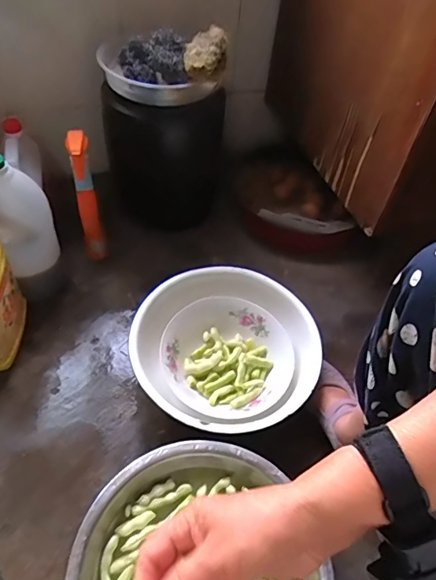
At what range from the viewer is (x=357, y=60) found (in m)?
0.765

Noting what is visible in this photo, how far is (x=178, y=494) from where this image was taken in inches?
24.33

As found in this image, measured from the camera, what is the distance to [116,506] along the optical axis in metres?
0.620

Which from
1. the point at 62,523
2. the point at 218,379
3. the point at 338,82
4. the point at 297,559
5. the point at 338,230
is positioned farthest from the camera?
the point at 338,230

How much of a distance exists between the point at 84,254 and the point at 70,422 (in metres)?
0.363

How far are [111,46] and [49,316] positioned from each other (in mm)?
531

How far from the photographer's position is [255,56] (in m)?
1.020

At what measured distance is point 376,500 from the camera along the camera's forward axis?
27.3 centimetres

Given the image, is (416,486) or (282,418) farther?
(282,418)

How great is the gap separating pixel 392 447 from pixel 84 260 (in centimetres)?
76.6

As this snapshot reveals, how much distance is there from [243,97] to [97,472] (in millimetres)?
883

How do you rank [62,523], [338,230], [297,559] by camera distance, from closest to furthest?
[297,559], [62,523], [338,230]

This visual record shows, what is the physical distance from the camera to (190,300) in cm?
78.8

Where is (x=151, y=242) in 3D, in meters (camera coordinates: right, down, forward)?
(-0.140, -0.100, 0.953)

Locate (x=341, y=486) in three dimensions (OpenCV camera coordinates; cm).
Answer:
(7.5, 11.9, 27.5)

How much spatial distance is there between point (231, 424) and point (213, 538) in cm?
38.1

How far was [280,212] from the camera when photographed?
3.153 ft

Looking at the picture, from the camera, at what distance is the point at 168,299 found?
77.4cm

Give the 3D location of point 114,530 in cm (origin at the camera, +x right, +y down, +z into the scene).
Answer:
(-13.4, 31.0, 58.5)

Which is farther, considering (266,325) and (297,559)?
(266,325)

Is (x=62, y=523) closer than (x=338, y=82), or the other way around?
(x=62, y=523)

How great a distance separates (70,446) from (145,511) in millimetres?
168

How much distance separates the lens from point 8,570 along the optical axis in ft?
1.907
